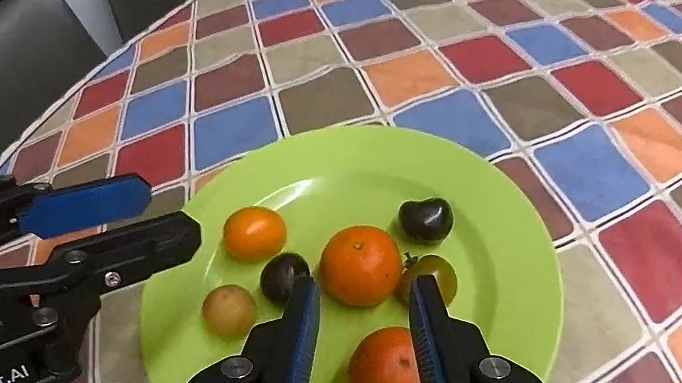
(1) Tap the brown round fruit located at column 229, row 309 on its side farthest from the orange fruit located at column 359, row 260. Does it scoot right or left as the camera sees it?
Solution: right
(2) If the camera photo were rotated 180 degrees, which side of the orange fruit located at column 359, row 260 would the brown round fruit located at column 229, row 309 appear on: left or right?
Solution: right
